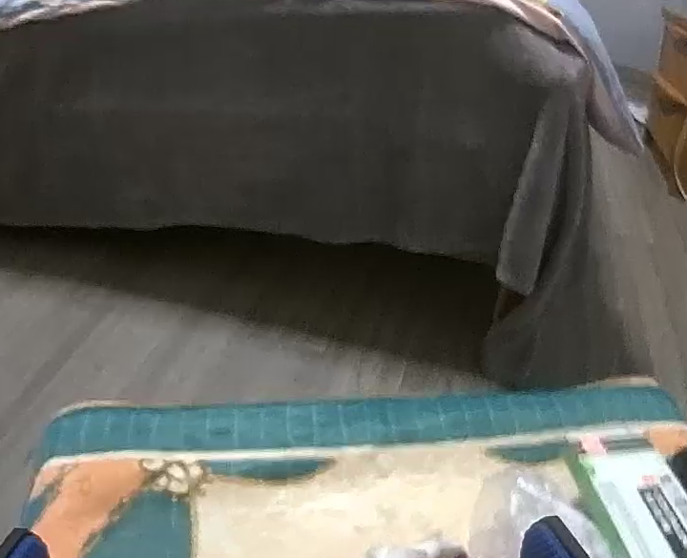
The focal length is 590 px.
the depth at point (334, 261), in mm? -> 1044
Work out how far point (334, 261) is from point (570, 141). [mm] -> 496
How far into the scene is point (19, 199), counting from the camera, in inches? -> 38.7
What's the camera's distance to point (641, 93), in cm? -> 247.9
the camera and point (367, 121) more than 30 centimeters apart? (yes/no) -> yes
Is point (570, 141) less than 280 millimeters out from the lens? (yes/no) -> no
